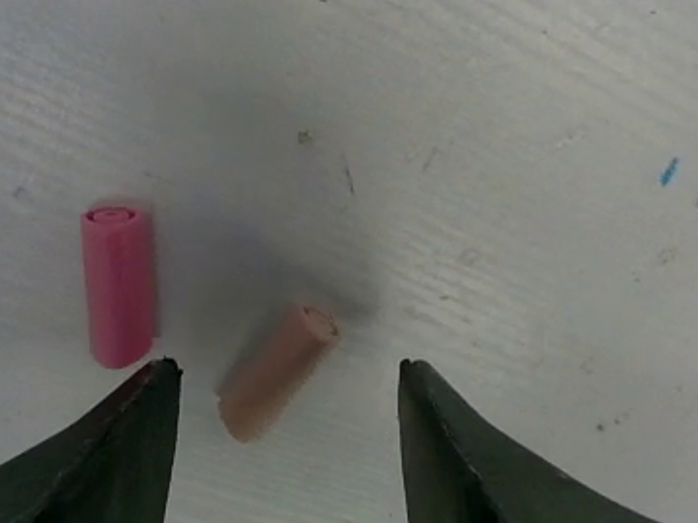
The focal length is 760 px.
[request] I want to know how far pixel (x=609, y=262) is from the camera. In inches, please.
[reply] 6.6 inches or so.
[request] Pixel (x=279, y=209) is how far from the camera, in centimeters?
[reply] Maybe 15.3 centimeters.
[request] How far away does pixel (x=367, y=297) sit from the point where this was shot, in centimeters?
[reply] Depth: 16.3 centimeters.
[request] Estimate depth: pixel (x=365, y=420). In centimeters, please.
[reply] It's roughly 17.5 centimeters from the lens.
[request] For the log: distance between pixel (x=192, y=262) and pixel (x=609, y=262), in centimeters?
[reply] That's roughly 9.0 centimeters.
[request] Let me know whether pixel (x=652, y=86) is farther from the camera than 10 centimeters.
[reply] yep
